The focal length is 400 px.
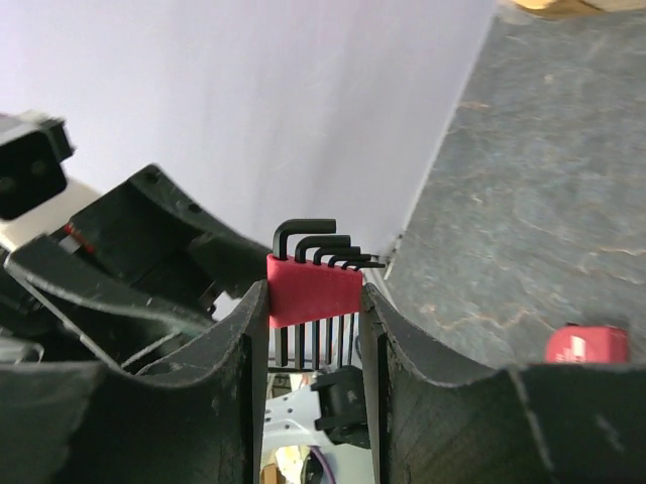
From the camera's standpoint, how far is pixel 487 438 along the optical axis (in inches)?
1.78

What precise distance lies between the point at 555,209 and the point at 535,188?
36mm

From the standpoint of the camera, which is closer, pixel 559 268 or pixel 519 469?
pixel 519 469

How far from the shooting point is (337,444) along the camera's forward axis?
1.575ft

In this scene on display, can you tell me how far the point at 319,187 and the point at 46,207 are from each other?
48.1cm

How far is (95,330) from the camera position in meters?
0.202

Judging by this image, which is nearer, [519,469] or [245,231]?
[519,469]

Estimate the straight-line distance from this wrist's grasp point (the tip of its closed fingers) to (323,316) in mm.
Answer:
11

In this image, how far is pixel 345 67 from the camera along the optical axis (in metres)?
0.577

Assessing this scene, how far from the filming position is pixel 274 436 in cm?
47.6

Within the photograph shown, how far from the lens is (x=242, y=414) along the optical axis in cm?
8.4

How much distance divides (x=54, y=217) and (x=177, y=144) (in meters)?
0.398

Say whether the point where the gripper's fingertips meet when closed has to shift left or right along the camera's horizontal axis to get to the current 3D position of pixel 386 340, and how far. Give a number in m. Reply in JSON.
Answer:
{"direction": "right", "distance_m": 0.017}

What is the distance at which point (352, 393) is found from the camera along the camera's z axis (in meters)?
0.476

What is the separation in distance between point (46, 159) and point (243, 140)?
0.408 metres

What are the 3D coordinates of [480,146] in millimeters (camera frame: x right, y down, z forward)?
(201, -122, 494)

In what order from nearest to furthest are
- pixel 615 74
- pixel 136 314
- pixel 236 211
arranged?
pixel 136 314 → pixel 615 74 → pixel 236 211

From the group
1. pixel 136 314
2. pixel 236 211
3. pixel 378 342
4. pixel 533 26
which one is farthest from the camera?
pixel 236 211

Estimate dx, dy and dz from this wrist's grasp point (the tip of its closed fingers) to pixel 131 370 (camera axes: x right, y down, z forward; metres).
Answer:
(-0.097, 0.049, 0.056)

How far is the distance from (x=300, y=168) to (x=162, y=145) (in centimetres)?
21.5

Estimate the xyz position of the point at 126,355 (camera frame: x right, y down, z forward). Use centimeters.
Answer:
(-10.3, 5.9, 20.8)

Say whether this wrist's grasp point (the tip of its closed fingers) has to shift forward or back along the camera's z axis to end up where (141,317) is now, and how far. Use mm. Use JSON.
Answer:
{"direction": "forward", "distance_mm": 40}

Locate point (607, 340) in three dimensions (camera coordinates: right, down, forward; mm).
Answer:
(215, 73, 294)

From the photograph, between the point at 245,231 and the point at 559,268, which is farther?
the point at 245,231

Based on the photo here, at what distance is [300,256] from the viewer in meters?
0.143

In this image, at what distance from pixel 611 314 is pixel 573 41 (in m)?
0.262

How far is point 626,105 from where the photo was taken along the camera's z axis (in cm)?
32.3
